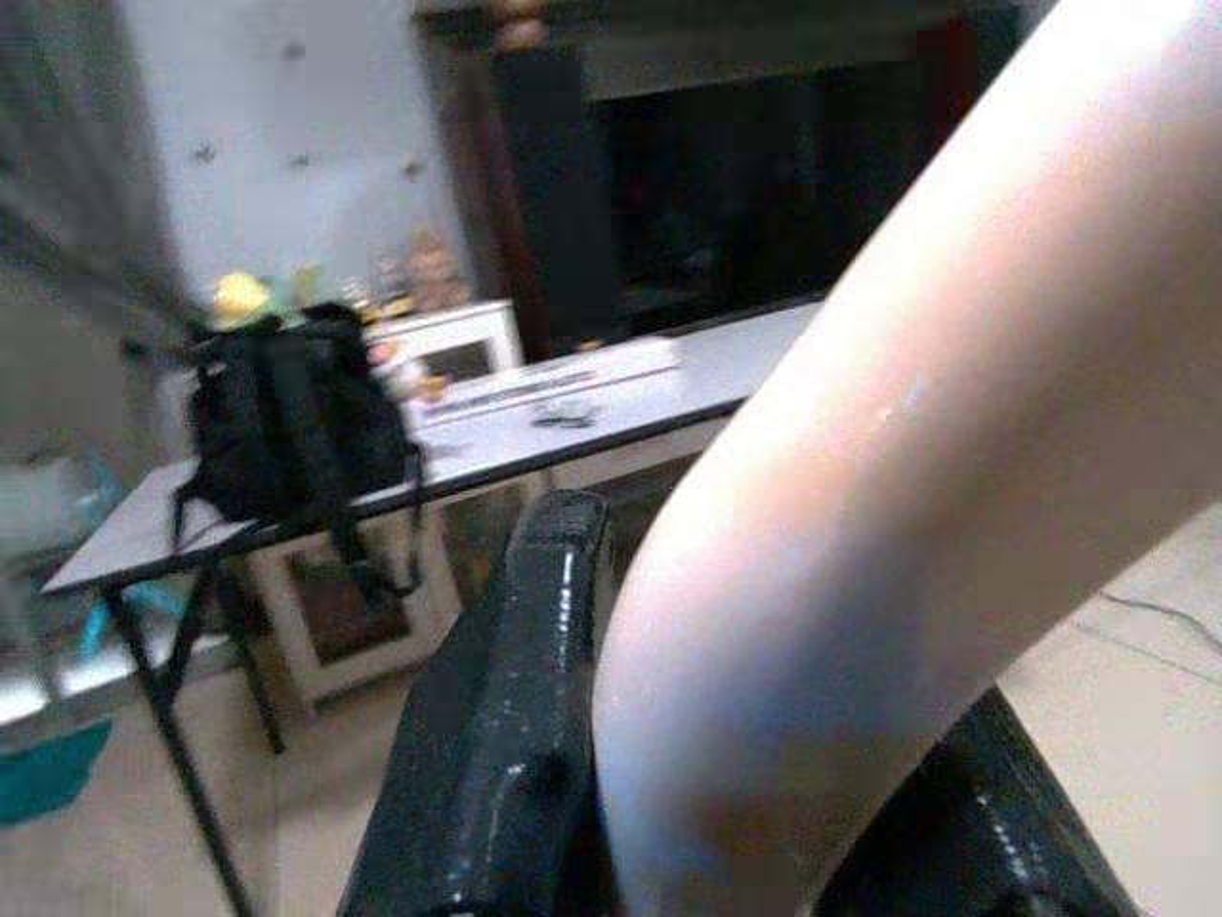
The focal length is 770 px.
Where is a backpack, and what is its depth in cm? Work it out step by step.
Pixel: (298, 434)
Edges: (196, 445), (422, 463)
Span in the image = sqrt((422 - 196)^2 + (463 - 445)^2) = 227 px
Actual span ≈ 28.9 cm
Distance from the camera = focal length * actual span / span in the image = 770 * 28.9 / 227 = 98.0 cm
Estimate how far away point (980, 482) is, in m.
0.054
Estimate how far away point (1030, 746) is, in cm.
6.5
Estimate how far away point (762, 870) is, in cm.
5.8
